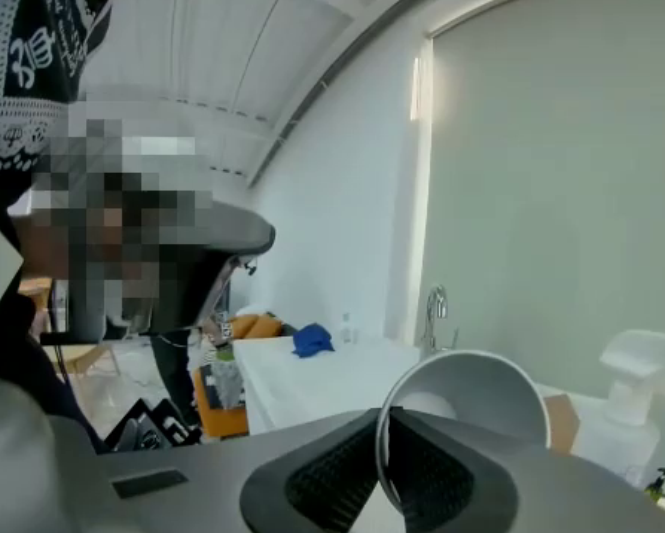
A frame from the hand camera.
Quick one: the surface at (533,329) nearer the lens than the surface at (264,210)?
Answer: Yes
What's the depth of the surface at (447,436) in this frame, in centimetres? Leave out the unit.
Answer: 5.9
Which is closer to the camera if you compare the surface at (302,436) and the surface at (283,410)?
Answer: surface at (302,436)
